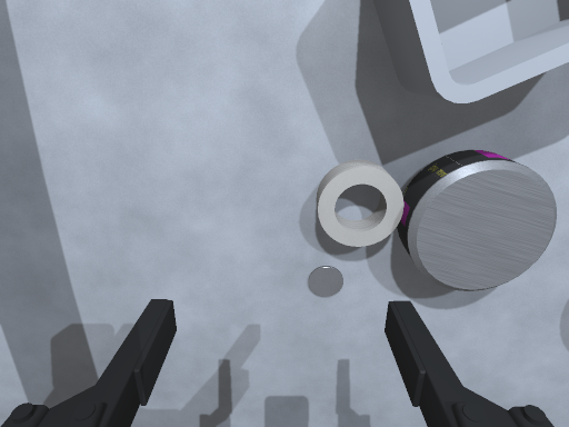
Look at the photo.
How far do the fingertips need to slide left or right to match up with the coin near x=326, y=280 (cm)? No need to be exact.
Right 3 cm.

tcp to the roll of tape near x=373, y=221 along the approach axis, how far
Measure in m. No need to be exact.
About 0.10 m.

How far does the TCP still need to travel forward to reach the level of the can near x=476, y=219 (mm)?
About 76 mm.

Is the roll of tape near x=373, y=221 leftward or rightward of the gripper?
Right.

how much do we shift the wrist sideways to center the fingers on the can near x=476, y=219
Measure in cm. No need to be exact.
Right 11 cm.

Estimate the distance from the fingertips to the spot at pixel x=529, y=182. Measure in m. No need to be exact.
About 0.16 m.

